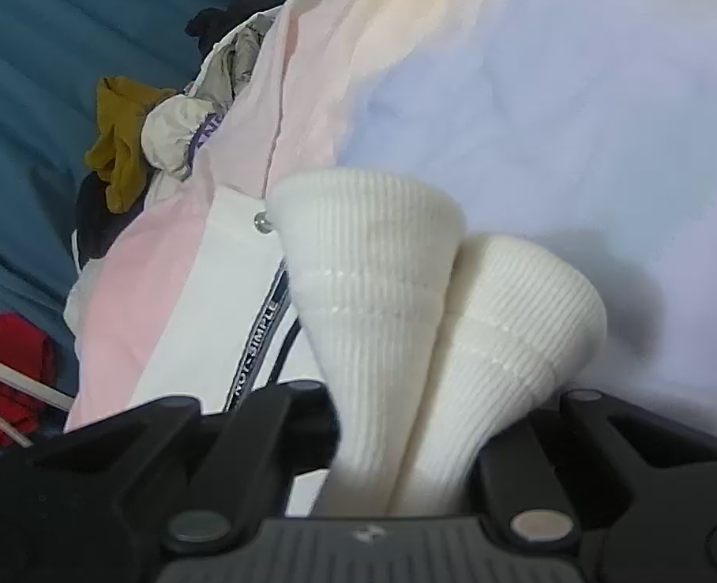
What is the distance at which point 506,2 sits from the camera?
216mm

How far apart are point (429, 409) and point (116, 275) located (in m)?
0.466

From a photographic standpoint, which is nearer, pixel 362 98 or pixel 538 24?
pixel 538 24

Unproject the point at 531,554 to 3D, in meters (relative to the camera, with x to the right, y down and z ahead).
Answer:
(0.018, 0.028, 0.056)

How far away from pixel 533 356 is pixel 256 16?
1057 millimetres

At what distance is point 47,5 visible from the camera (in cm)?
123.6

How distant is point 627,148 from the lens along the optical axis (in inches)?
5.89

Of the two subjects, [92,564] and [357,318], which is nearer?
[92,564]

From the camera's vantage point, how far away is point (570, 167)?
0.541 feet

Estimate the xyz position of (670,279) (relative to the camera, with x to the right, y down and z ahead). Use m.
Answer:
(0.075, -0.001, 0.127)

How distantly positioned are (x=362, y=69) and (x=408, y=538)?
28.1cm

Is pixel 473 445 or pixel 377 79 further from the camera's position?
pixel 377 79

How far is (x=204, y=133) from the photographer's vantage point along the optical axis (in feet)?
3.106

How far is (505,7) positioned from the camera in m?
0.217

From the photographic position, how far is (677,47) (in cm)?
14.3

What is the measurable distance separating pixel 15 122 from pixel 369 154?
4.660 feet

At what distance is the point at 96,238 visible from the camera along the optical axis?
1198 mm

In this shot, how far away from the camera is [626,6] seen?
16.2cm

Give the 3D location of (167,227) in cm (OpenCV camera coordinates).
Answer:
(-15.3, -4.9, 45.3)

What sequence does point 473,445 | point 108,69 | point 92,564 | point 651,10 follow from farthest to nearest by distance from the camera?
1. point 108,69
2. point 651,10
3. point 473,445
4. point 92,564

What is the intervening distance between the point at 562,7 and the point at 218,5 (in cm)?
143.3

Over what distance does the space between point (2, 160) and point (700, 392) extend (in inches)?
63.38

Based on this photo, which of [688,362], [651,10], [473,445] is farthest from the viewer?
[651,10]
